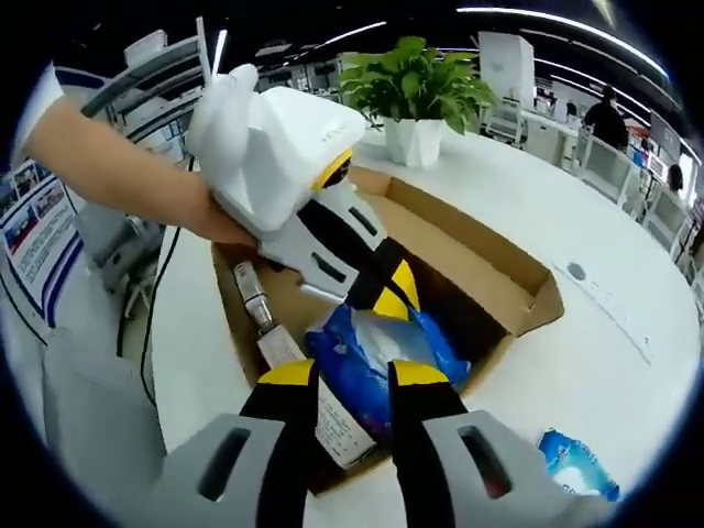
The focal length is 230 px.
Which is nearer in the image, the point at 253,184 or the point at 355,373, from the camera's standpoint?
the point at 253,184

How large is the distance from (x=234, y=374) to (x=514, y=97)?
550.7 centimetres

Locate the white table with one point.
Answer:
(616,364)

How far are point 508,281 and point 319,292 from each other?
0.24 metres

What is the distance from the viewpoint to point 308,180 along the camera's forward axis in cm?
8.6

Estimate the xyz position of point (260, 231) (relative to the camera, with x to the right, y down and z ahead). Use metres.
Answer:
(-0.049, -0.015, 0.114)

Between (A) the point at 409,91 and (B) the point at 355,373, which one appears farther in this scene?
(A) the point at 409,91

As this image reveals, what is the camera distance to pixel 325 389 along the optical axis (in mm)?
137

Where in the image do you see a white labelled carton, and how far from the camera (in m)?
[330, 424], 0.120 m

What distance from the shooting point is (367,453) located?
0.10m

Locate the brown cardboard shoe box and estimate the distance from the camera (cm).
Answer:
(484, 259), 27.4 cm

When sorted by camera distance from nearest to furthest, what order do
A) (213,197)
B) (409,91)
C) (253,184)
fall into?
(253,184) < (213,197) < (409,91)

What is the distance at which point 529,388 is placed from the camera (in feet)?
0.51

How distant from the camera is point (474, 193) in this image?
1.390 feet

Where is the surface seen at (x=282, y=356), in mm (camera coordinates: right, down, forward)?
(-53, 73, 157)

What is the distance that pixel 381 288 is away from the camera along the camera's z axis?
16.3 centimetres

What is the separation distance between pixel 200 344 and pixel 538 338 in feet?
1.36

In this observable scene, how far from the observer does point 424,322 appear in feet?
0.56

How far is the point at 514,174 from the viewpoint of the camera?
491 mm

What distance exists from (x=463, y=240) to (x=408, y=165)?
320 millimetres
